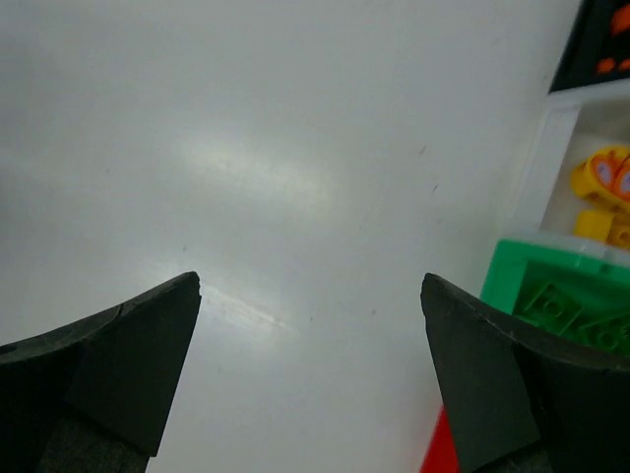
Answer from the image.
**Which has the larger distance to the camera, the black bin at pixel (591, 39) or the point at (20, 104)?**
point at (20, 104)

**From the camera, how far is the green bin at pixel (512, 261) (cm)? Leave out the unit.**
28.8

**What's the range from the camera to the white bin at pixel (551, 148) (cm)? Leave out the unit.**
29.4

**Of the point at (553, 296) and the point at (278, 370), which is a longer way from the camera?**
point at (278, 370)

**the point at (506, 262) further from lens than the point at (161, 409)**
Yes

